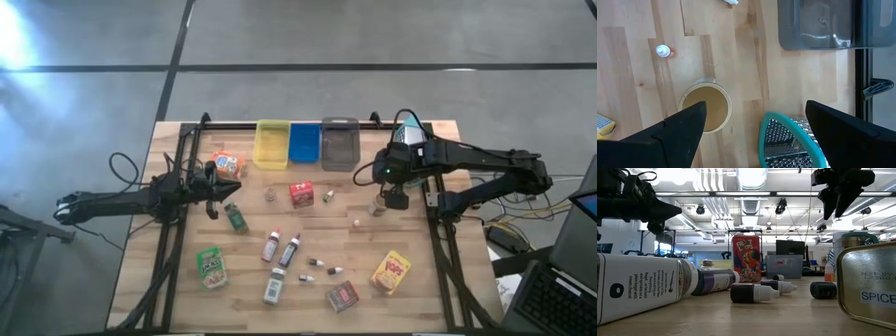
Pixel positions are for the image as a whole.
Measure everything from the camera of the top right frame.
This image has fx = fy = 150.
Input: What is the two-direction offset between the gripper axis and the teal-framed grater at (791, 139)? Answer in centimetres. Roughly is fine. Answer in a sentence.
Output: The end effector points straight at the teal-framed grater at (791, 139) after shifting 8 cm to the right and 14 cm down.
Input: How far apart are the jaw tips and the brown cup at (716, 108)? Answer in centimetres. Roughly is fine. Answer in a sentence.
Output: The gap between the jaw tips and the brown cup at (716, 108) is about 8 cm.
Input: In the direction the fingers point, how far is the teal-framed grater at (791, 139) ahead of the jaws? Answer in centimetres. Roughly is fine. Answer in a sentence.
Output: Measured along the approach axis, the fingertips are short of the teal-framed grater at (791, 139) by 13 cm.
